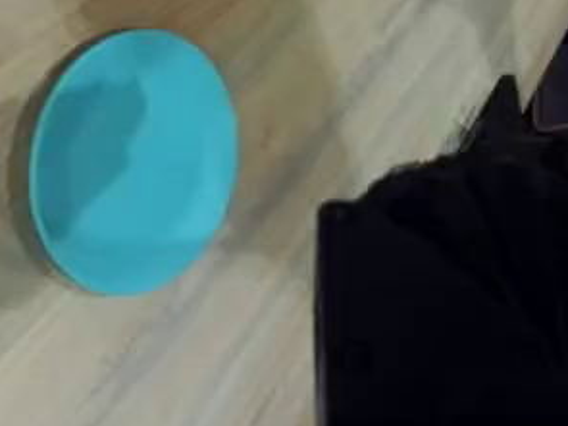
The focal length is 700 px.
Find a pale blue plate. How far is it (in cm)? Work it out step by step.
Location: (133, 164)
Opposite edges: (133, 31), (133, 293)
Apparent size = 293 - 31 = 262 px
Actual size ≈ 11.3 cm
Depth = focal length × actual size / apparent size = 700 × 11.3 / 262 = 30.2 cm
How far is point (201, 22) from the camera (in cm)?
33.9
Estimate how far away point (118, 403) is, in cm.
31.6
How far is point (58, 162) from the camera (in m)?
0.272
